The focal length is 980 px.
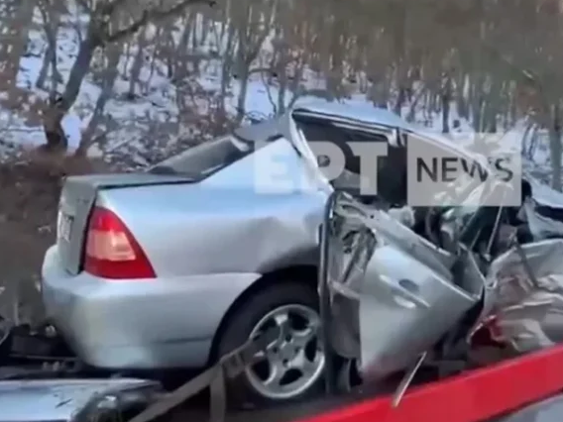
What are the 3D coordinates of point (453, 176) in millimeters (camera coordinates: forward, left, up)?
(4583, -812, 161)

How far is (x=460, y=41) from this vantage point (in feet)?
45.4

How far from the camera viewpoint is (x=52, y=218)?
9944 mm

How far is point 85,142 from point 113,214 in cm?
778

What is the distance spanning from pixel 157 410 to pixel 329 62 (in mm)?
10495

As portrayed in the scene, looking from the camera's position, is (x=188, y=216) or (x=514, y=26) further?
(x=514, y=26)

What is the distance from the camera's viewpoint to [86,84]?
39.6 feet

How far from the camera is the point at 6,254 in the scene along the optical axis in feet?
29.7

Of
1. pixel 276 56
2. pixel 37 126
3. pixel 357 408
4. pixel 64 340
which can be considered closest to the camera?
pixel 357 408

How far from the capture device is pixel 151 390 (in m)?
3.38

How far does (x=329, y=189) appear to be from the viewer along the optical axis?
4236 millimetres

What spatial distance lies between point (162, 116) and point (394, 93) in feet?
11.6

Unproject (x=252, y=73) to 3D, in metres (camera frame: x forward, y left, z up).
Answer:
(13.71, 0.41, 1.93)

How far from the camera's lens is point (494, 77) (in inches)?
562

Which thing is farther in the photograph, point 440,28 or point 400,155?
point 440,28

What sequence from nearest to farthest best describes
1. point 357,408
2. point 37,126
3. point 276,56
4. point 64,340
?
point 357,408, point 64,340, point 37,126, point 276,56

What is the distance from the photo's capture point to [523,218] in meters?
4.73

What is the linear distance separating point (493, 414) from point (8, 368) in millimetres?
2024

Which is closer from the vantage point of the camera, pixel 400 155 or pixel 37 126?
pixel 400 155

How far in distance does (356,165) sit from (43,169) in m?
6.77

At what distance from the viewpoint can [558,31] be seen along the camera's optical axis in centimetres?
1400

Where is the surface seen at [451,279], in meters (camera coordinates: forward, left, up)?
(3.96, -0.69, -0.28)

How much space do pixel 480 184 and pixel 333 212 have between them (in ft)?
3.65
